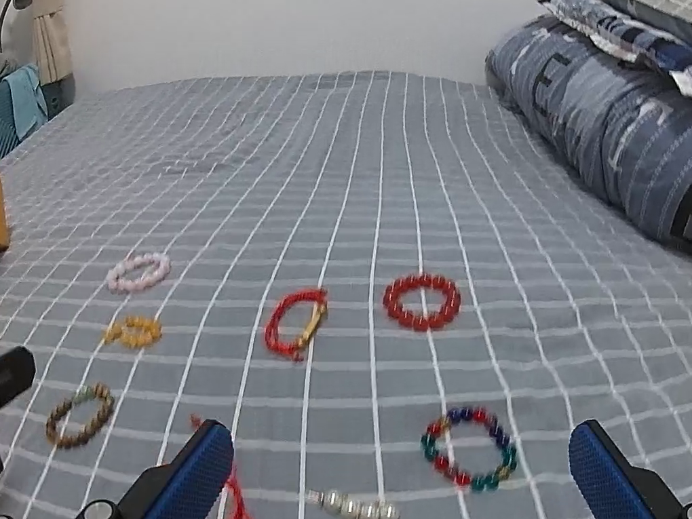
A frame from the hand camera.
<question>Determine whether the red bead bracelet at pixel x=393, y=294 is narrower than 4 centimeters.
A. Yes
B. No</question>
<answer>B</answer>
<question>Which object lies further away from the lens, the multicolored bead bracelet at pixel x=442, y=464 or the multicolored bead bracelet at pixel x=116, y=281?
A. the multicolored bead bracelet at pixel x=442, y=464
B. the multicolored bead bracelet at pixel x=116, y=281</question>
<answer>B</answer>
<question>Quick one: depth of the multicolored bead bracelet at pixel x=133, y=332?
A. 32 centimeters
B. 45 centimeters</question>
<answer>A</answer>
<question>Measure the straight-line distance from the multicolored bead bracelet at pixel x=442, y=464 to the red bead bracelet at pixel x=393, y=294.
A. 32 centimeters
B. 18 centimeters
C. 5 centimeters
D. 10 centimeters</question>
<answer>B</answer>
